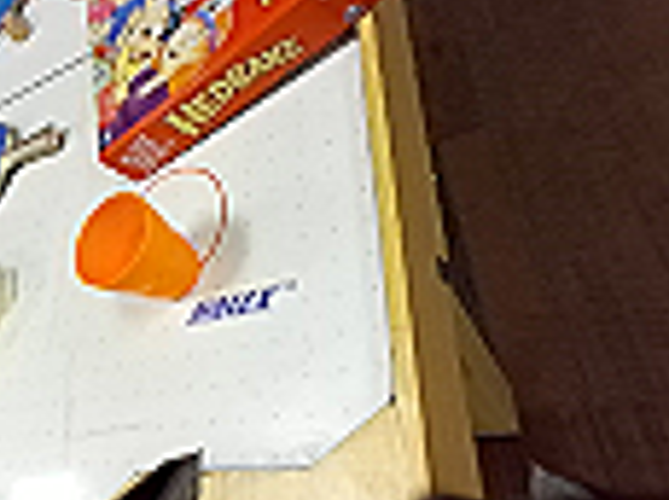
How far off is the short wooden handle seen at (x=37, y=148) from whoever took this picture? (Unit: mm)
580

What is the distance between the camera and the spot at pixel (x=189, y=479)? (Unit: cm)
11.1

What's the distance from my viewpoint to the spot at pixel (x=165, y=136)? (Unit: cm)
45.5

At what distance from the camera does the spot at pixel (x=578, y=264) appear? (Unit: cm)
102.6

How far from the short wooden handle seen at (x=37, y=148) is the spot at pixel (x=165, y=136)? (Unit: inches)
9.1

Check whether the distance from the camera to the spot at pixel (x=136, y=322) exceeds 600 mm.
No.

